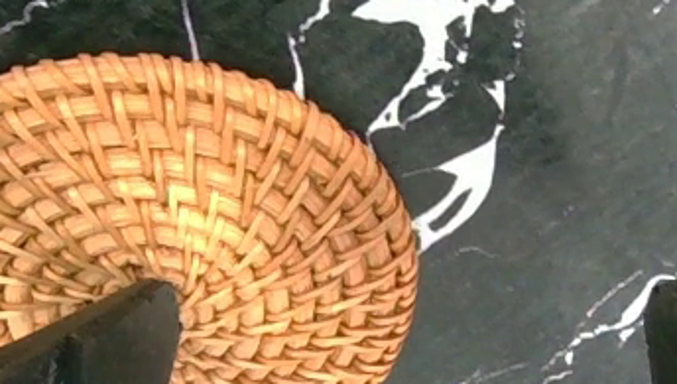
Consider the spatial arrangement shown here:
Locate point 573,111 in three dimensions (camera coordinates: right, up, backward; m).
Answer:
(0.044, 0.015, -0.156)

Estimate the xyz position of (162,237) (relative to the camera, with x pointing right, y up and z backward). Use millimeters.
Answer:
(-30, -8, -152)

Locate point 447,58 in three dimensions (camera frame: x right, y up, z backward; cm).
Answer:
(1.9, 2.3, -14.7)

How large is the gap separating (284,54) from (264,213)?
28 millimetres

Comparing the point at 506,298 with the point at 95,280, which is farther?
the point at 506,298

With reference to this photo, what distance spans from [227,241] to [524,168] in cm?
5.7

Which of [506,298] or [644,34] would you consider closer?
[644,34]

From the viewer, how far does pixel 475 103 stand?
0.152m

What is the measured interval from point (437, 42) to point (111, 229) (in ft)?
0.209

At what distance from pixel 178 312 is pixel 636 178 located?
0.092 metres

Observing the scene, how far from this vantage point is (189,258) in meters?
0.153

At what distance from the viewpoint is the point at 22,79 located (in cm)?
13.8

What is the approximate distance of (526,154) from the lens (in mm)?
160

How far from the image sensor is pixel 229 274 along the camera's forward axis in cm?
15.5

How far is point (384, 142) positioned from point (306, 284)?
0.097 ft

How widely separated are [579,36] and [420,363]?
78mm

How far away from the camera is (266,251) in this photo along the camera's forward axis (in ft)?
0.505

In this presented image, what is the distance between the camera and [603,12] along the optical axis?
0.146m

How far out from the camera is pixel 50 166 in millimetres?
144

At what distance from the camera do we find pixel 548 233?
0.170 metres
